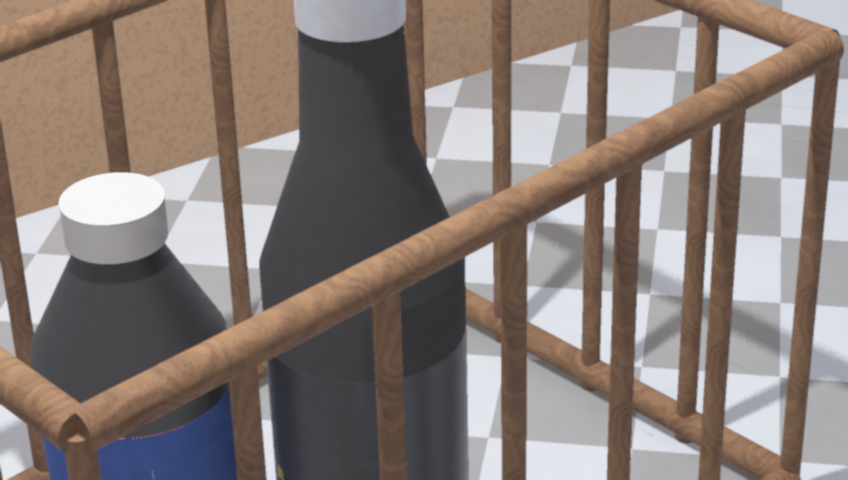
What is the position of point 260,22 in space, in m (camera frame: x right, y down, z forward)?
(-0.076, -0.101, 0.885)

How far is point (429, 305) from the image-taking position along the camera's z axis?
1.758 feet

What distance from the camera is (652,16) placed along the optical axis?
1.024m

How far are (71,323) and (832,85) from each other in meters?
0.242

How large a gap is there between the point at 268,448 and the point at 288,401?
15.4 cm

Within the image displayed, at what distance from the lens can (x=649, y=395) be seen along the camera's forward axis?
2.322ft

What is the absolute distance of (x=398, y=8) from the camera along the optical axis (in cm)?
50.7

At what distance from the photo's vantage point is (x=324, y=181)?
1.719ft

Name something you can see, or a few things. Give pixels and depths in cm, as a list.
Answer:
- bottle [131,330]: 54.7 cm

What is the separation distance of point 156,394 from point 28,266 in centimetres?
40.6

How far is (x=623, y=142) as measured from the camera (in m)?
0.525

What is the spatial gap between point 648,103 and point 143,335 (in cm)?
44.5

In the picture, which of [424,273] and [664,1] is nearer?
[424,273]

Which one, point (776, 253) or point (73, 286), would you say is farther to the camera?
point (776, 253)

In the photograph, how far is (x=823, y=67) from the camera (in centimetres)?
57.9

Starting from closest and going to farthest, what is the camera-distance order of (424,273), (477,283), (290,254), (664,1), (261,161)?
(424,273), (290,254), (664,1), (477,283), (261,161)

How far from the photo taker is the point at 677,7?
0.621m

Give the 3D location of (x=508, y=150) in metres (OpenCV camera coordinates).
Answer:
(0.032, -0.034, 0.718)
